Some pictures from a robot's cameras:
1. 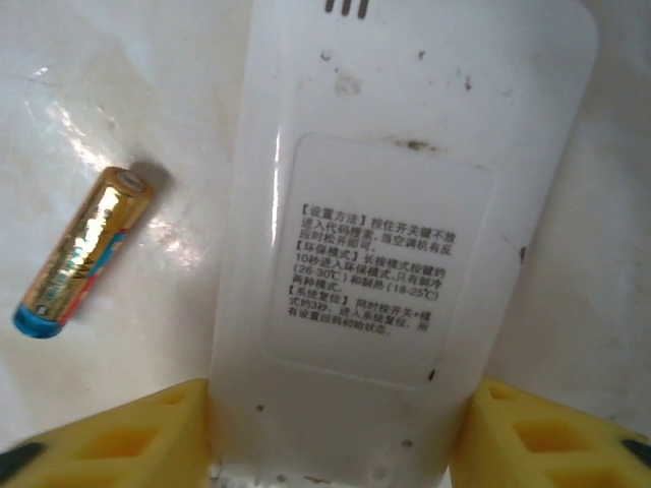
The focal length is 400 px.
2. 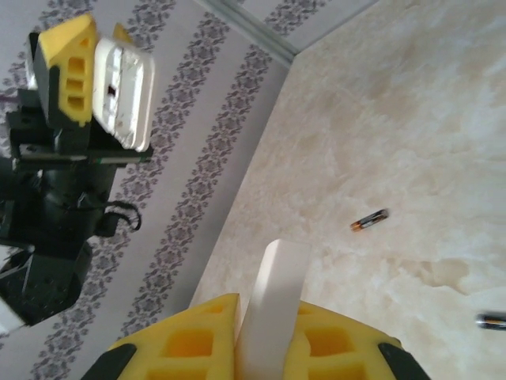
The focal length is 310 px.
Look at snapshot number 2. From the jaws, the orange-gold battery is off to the right as seen in the photo.
